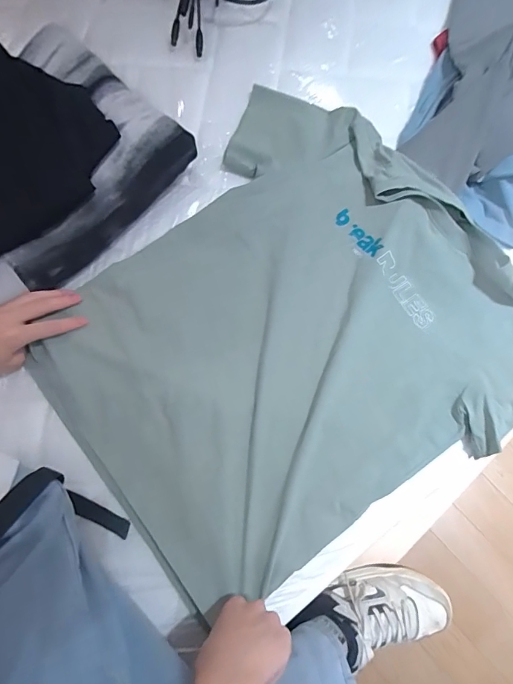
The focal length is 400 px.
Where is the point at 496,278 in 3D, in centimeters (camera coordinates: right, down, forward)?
(30.0, -7.8, 48.7)

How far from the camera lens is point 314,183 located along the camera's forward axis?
0.56 metres

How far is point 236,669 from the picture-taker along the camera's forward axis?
0.31 meters

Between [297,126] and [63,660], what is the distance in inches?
26.16

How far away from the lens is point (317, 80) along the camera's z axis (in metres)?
0.62

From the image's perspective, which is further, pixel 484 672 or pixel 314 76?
pixel 484 672

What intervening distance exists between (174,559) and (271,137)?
21.89 inches

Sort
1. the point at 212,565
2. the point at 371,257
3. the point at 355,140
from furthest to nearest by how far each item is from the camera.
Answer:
the point at 355,140
the point at 371,257
the point at 212,565

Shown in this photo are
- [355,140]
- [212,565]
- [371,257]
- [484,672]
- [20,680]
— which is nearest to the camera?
[20,680]

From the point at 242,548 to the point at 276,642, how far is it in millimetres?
110

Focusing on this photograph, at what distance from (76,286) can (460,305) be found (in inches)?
19.60

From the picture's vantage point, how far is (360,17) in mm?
655

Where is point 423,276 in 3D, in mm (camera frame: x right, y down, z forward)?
(223, -85, 524)

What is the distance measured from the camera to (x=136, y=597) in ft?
1.49

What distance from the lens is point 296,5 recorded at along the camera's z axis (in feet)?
2.16

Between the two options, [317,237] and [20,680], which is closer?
[20,680]

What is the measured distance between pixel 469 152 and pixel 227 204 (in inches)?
12.55

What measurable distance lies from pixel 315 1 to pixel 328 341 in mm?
543

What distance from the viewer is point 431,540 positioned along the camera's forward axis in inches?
35.82

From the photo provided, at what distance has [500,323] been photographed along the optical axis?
0.50 metres

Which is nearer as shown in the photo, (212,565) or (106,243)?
(212,565)

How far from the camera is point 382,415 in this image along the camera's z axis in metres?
0.47

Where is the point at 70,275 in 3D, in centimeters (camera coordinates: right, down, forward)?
(-23.0, -8.0, 53.9)
